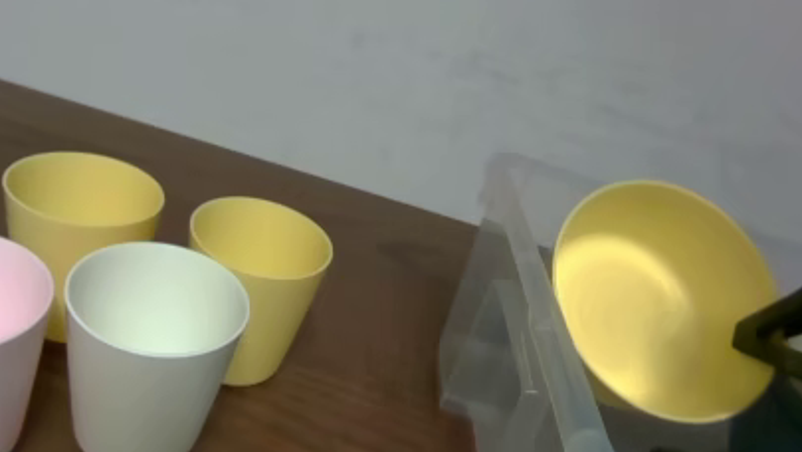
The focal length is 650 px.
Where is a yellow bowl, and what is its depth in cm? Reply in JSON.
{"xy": [662, 274], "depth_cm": 34.1}
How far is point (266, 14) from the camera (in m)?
0.571
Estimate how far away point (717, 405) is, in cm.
29.6
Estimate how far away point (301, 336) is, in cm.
41.2
